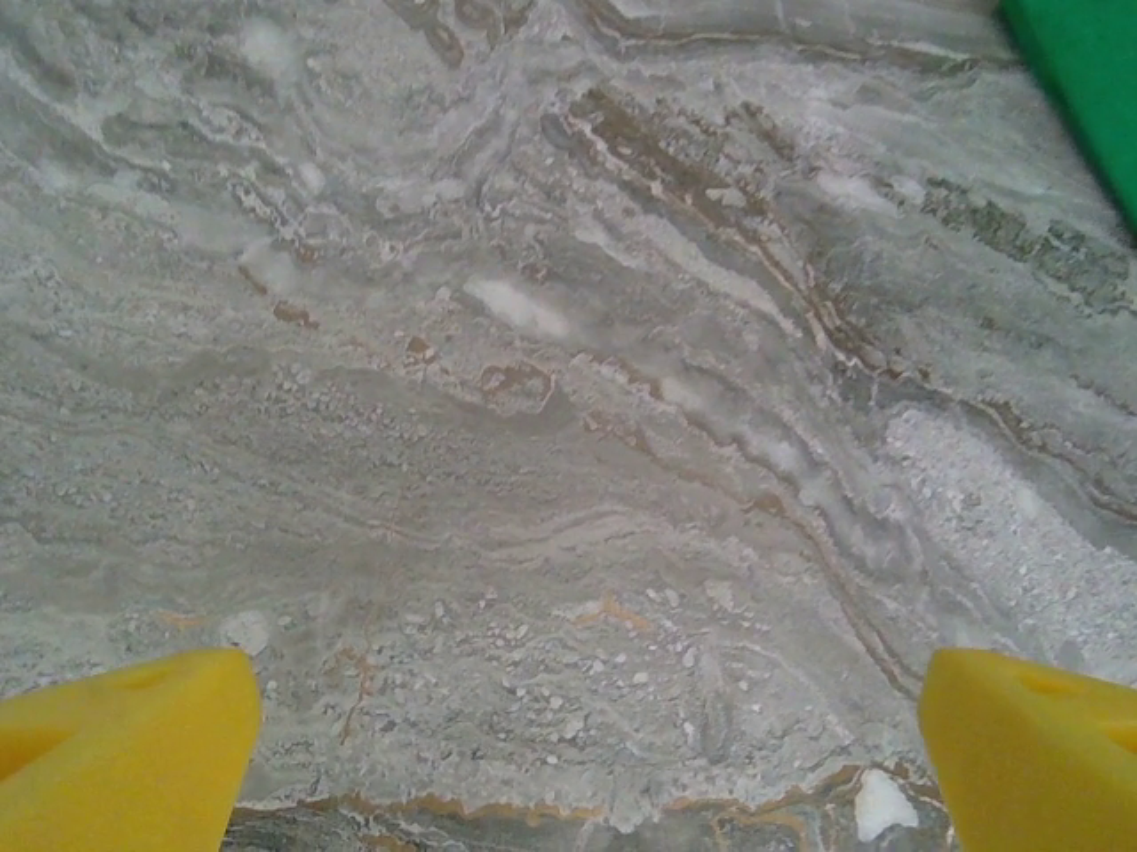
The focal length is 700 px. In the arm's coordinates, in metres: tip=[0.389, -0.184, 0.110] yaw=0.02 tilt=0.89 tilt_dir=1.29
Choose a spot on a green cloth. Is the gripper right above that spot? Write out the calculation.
Green cloth: pixel (1075, 43)
Going straight down, the gripper lands at: (464, 700)
Offset right in the picture: about 0.278 m
Offset up in the picture: about 0.302 m
Picture right, in the arm's axes = (cos(yaw), sin(yaw)) = (cos(0.02), sin(0.02)) = (1.000, 0.020)
Picture up, in the arm's axes = (-sin(yaw), cos(yaw)) = (-0.020, 1.000)
Move = offset right * picture right + offset up * picture up = 0.278 * (1.000, 0.020) + 0.302 * (-0.020, 1.000) = (0.272, 0.308) m
Goal = tip + move = (0.389, -0.184) + (0.272, 0.308) = (0.661, 0.124) m
Length of the move = sqrt(0.272^2 + 0.308^2) = 0.411 m
Lined up (within 0.02 m)? 0.411 >= 0.02, so no
